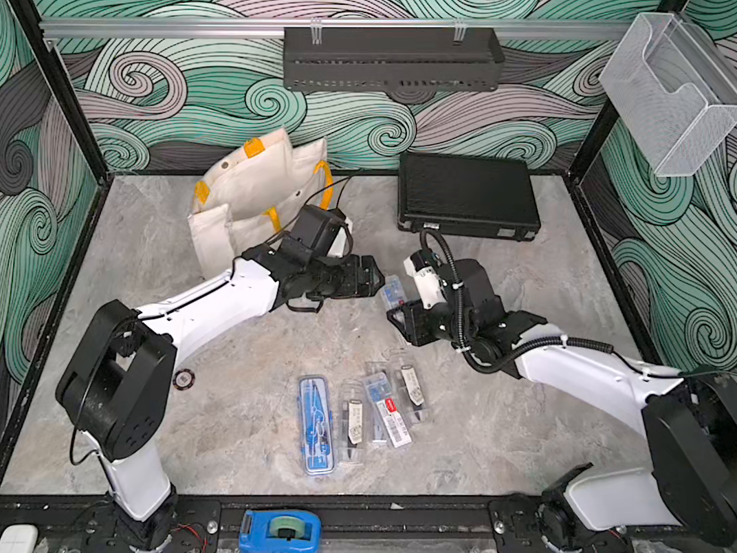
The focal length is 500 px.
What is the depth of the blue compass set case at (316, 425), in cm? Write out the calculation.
Endpoints: (316, 374), (316, 476)
True size ≈ 16.2 cm
Apparent size = 476 - 374 = 102 px
Distance = focal length * true size / apparent size = 500 * 16.2 / 102 = 79.4 cm
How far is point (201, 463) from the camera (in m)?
0.81
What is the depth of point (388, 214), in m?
1.16
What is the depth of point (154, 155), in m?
1.23
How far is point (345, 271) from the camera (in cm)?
78.4
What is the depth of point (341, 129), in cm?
119.3
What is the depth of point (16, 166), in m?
0.94
